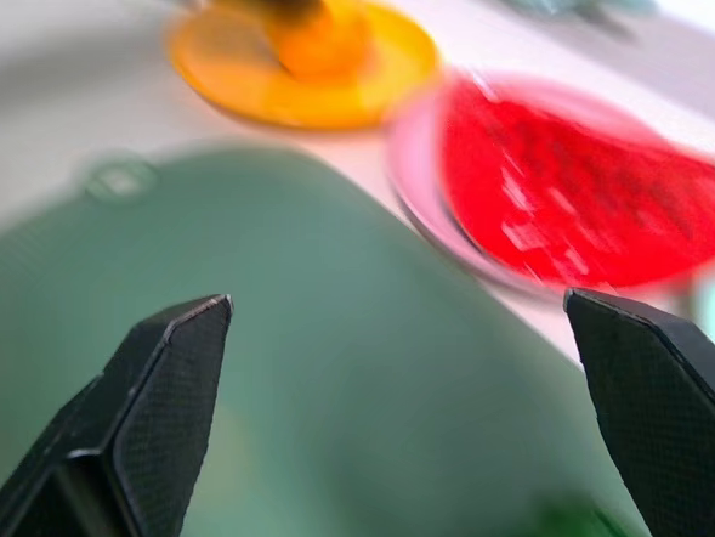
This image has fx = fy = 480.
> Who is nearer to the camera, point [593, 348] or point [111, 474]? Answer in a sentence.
Checking point [593, 348] against point [111, 474], the one with less depth is point [111, 474].
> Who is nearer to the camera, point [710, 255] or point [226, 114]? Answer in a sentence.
Checking point [710, 255] against point [226, 114], the one with less depth is point [710, 255].
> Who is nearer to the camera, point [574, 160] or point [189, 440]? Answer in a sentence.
Checking point [574, 160] against point [189, 440], the one with less depth is point [189, 440].
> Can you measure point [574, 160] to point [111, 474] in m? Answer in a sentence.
A straight line from point [574, 160] to point [111, 474] would be 0.25 metres long.
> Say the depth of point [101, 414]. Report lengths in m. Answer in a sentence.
From the lens, point [101, 414] is about 0.06 metres away.
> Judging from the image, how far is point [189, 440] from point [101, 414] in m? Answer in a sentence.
From point [189, 440] to point [101, 414] it is 0.02 metres.
